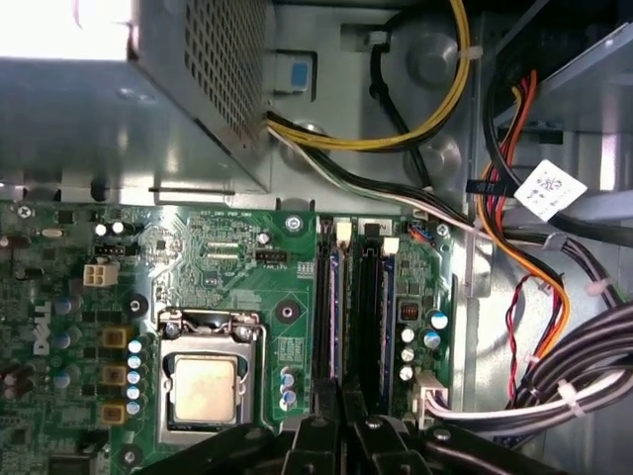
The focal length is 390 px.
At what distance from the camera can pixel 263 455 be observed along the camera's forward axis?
96mm

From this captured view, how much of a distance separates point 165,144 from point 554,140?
0.618 ft

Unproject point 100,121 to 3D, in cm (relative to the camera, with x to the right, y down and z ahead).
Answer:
(-4.4, -2.5, 7.9)

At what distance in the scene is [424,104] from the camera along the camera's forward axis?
7.86 inches

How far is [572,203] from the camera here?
118mm

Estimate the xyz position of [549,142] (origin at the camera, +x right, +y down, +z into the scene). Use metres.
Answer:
(0.119, -0.050, 0.196)

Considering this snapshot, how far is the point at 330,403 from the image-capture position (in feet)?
0.426

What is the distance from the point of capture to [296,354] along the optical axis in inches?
7.51

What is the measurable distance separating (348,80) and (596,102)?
0.359ft

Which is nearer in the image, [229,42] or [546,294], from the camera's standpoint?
[229,42]

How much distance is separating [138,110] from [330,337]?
0.134 m

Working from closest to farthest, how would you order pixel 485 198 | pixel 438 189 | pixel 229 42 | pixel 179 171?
pixel 229 42 < pixel 179 171 < pixel 485 198 < pixel 438 189

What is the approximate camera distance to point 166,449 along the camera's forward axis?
0.191 m

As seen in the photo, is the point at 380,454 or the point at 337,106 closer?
the point at 380,454

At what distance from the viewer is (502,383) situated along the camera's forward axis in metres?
0.201

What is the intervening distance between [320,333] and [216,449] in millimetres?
96

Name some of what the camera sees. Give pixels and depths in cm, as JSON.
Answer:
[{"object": "CPU socket", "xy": [205, 381], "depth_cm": 18.6}]

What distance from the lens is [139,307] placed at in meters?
0.191
